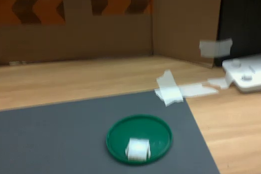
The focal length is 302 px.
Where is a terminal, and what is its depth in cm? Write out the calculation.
Location: (138, 148)
Edges: (125, 149), (149, 149)
Apparent size = 149 - 125 = 24 px
Physical size: about 3.1 cm
Depth = focal length * physical size / apparent size = 302 * 3.1 / 24 = 39.0 cm
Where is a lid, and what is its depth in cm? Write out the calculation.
Location: (144, 126)
Edges: (106, 141), (172, 137)
Apparent size = sqrt((172 - 106)^2 + (141 - 137)^2) = 66 px
Physical size: about 8.8 cm
Depth = focal length * physical size / apparent size = 302 * 8.8 / 66 = 40.3 cm
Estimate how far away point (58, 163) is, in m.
0.378
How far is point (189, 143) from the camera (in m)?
0.401
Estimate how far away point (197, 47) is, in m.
0.548
